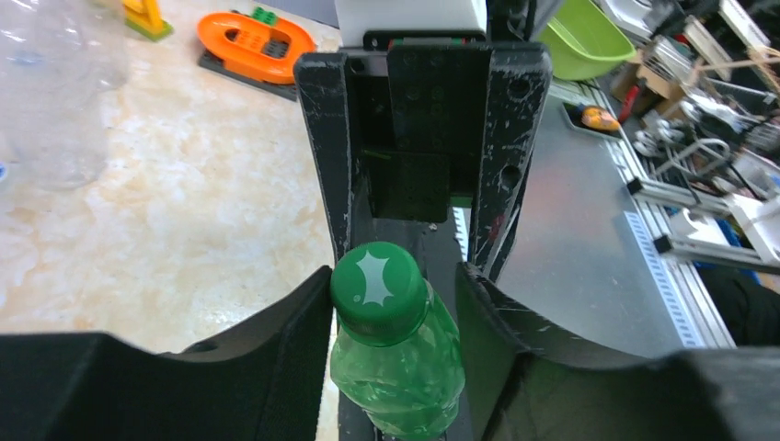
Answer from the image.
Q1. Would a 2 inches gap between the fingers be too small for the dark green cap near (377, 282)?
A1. No.

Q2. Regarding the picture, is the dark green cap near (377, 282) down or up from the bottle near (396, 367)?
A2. Up.

